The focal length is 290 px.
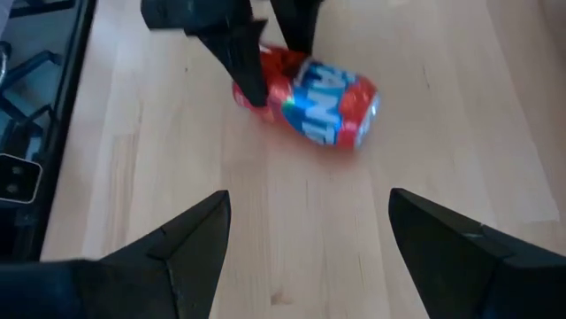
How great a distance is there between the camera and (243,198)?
0.881ft

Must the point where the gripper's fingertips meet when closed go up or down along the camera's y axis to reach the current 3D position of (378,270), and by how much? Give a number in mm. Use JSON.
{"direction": "down", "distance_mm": 72}

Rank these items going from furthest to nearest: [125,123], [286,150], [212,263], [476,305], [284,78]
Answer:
1. [125,123]
2. [286,150]
3. [284,78]
4. [212,263]
5. [476,305]

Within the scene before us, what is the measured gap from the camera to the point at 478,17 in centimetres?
29.2

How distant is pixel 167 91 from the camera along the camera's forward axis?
323mm

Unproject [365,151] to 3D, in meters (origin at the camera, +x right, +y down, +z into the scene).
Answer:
(0.077, -0.007, 0.265)

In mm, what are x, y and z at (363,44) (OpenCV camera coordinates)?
(87, -120, 303)

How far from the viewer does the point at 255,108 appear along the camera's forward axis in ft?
0.881

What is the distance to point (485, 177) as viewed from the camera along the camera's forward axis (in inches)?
9.49

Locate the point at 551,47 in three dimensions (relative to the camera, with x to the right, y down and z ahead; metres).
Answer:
(0.254, -0.105, 0.269)

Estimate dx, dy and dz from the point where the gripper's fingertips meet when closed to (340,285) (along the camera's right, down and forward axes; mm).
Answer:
(37, 85, 122)

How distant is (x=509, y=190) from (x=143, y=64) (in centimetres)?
39.7

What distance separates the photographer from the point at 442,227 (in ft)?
0.246

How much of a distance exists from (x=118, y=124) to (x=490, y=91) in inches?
15.03

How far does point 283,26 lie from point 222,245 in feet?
0.778

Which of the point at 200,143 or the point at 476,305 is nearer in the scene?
the point at 476,305

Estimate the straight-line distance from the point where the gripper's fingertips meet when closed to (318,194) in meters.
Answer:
0.152

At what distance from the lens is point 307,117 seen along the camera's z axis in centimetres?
23.9

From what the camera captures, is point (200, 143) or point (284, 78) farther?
point (200, 143)

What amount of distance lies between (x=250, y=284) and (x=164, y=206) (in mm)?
113

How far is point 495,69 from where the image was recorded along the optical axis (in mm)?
270

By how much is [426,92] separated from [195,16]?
219mm

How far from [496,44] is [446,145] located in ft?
0.398

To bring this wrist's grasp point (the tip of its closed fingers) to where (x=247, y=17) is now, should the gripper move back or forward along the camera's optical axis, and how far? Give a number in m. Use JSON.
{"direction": "forward", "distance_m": 0.074}

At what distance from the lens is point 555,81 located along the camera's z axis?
0.258 meters

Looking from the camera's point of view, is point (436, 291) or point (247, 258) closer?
point (436, 291)

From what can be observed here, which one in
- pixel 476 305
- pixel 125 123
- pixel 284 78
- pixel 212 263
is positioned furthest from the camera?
pixel 125 123
